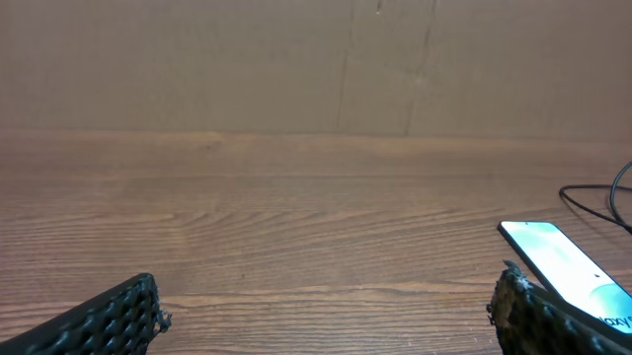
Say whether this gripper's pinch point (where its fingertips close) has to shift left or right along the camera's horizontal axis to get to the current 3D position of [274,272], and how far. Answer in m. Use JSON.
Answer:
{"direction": "left", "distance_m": 0.041}

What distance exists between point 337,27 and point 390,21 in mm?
94

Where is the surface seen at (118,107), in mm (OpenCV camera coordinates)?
(-347, -124, 559)

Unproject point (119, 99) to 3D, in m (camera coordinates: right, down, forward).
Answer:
(-0.341, -0.138, 0.552)

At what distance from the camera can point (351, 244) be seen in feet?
1.19

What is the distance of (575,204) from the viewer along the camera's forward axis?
0.48 meters

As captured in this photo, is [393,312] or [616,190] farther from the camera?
[616,190]

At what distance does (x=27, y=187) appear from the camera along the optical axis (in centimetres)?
40.4

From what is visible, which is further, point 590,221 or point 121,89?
point 121,89

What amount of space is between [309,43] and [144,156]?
12.90 inches

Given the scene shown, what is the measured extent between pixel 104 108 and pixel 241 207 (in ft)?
1.16

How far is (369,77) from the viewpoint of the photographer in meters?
0.59

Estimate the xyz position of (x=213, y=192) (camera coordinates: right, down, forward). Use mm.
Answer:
(-137, 19, 428)

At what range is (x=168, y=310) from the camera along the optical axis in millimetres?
272

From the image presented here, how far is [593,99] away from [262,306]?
80.1 cm

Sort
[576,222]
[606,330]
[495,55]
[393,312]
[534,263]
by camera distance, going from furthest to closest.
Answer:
[495,55] > [576,222] > [534,263] > [393,312] > [606,330]

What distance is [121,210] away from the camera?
0.38 m

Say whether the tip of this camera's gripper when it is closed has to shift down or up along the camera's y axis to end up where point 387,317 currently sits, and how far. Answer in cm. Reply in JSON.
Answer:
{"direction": "down", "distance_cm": 9.0}

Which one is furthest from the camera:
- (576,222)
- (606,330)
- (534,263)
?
(576,222)

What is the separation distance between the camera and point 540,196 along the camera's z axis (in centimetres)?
48.9

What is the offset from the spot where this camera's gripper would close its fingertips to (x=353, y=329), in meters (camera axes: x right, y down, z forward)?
(0.032, 0.095, 0.176)

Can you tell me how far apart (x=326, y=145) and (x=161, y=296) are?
51.1 cm

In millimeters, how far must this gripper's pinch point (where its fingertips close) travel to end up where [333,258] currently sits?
251

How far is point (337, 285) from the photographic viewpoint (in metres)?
0.31

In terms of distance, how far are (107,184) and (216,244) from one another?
19.8 centimetres

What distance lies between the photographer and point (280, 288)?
0.990 feet
